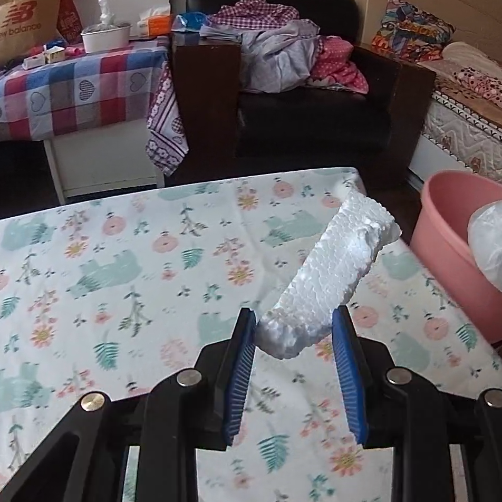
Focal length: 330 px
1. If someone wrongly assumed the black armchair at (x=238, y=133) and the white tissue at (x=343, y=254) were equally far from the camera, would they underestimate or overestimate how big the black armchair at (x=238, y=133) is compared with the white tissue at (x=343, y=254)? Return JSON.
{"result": "underestimate"}
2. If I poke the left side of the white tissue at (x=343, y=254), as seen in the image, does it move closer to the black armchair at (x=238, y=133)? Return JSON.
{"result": "no"}
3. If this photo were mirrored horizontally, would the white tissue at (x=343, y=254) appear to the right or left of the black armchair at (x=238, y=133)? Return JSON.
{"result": "left"}
